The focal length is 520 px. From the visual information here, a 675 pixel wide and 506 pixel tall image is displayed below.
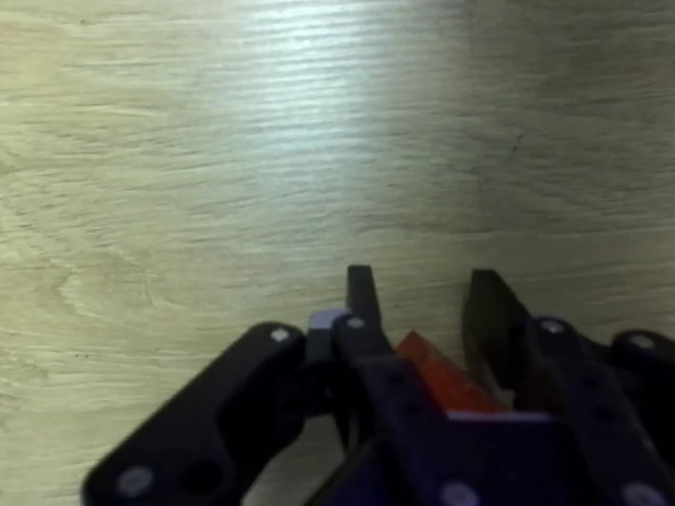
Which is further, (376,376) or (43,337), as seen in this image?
(43,337)

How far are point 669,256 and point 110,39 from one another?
218 millimetres

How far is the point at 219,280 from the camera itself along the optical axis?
7.47 inches

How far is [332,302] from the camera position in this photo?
0.190 m

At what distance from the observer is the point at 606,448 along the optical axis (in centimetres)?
8.1

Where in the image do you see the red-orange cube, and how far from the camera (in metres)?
(448, 382), 0.155 metres

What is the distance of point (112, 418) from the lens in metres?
0.190

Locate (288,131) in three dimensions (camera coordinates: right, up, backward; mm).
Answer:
(-18, 45, -189)

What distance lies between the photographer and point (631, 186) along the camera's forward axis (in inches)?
7.49

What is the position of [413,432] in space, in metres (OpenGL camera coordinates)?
(0.012, -0.029, -0.083)

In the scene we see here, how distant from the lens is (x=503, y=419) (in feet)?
0.323

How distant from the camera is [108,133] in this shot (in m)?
0.189

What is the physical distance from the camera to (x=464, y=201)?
0.190 m

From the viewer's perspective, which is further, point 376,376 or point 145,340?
point 145,340

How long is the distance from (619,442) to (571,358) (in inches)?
1.28

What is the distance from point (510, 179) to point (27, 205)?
0.179 metres

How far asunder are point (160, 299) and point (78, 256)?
0.035 m

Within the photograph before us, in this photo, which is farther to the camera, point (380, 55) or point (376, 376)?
point (380, 55)
